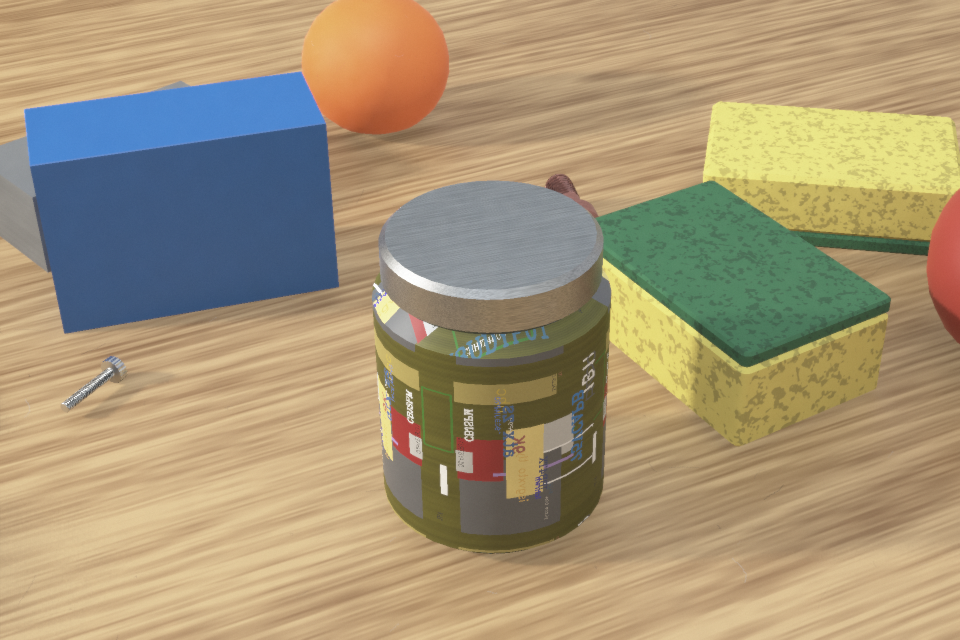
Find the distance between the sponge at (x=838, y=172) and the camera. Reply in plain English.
60.8 cm, roughly.
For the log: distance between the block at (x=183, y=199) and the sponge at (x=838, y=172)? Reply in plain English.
Looks like 25.9 cm.
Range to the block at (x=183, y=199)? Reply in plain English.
I'd say 56.0 cm.
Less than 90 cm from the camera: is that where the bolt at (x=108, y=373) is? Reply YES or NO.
YES
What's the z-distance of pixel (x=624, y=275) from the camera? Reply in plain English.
Estimated at 54.4 cm.
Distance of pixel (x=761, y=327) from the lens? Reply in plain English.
Pixel (x=761, y=327) sits about 50.3 cm away.
